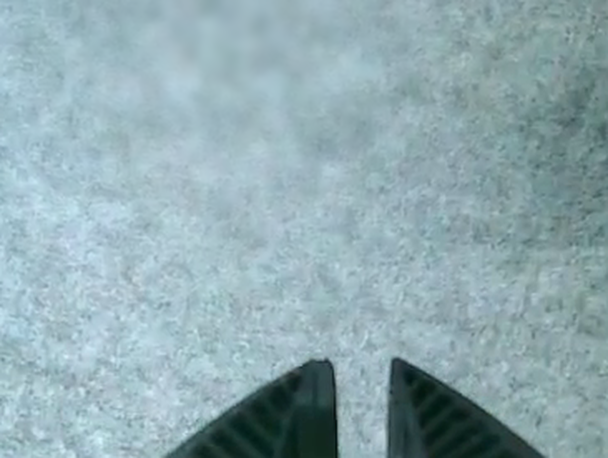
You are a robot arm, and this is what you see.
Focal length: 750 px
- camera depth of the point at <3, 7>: 19 cm
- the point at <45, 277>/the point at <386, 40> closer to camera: The point at <386, 40>
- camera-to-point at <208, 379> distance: 22 cm
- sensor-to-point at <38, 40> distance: 19 cm
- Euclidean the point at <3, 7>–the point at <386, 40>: 9 cm
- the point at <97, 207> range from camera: 21 cm
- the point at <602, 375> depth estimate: 21 cm
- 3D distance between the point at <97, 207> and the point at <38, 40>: 4 cm
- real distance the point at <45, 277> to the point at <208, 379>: 5 cm
